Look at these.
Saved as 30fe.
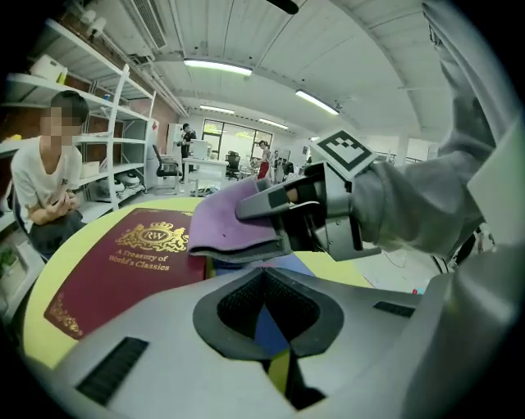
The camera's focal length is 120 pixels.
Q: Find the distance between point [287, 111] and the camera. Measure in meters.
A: 3.7
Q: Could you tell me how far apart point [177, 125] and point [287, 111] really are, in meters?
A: 4.2
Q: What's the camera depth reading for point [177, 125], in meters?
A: 3.7
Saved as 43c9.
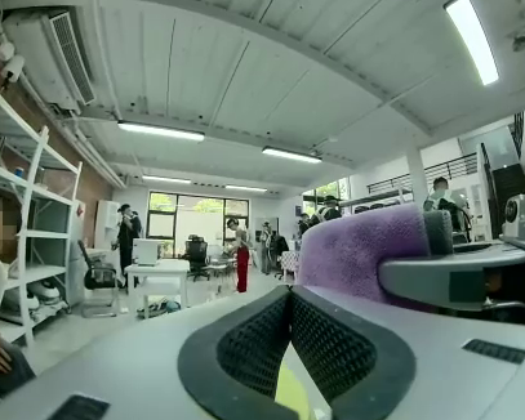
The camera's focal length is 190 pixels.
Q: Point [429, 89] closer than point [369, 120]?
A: yes
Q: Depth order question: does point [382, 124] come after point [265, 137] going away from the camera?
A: no
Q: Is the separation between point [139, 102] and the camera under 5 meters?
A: yes
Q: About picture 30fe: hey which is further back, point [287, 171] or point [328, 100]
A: point [287, 171]
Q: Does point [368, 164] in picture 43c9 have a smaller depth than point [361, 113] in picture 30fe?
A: no
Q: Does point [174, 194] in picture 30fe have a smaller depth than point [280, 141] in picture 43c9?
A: yes
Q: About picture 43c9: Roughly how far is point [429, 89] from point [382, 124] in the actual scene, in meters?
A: 1.0
